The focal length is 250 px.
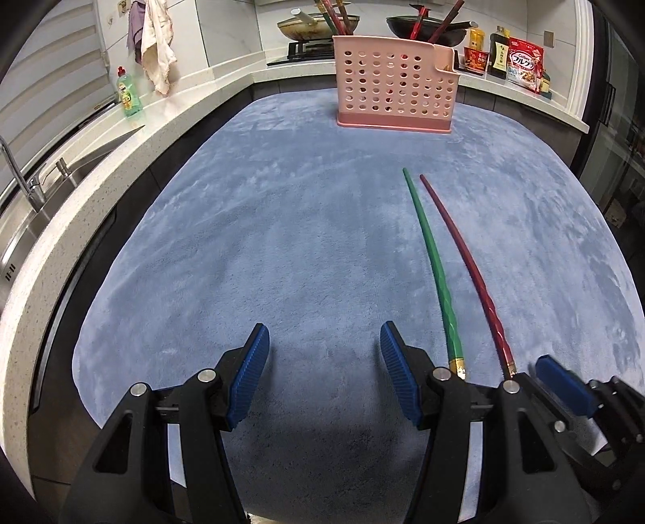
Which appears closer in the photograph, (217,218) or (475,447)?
(475,447)

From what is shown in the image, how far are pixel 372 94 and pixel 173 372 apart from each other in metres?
0.39

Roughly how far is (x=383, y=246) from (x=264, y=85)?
0.73m

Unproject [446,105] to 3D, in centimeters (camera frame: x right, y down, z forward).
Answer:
(18.7, -23.7, 28.9)

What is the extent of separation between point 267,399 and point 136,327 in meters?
0.13

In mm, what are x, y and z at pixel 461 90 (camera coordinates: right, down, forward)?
(437, -538, 553)

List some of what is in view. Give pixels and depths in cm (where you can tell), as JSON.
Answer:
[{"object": "green soap bottle", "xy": [129, 94]}, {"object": "red chopstick", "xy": [463, 250], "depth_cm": 17.5}, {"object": "blue cloth", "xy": [281, 222], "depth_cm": 20.9}, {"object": "pink perforated holder", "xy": [395, 84], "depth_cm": 26.8}, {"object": "green chopstick", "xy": [431, 250], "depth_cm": 17.8}, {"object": "faucet", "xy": [24, 186]}]

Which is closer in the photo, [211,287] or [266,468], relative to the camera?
[266,468]

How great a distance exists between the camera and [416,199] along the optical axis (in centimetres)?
21.5

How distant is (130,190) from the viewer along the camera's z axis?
0.898 feet

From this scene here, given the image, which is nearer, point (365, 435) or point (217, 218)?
point (365, 435)

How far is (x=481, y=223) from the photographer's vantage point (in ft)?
0.65

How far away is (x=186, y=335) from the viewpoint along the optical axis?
5.93 inches

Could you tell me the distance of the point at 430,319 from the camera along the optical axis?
0.483 ft

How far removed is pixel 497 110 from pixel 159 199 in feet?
3.14

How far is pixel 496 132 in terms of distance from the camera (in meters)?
0.34

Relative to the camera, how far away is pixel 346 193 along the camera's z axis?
228mm

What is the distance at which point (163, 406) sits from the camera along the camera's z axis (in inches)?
2.39
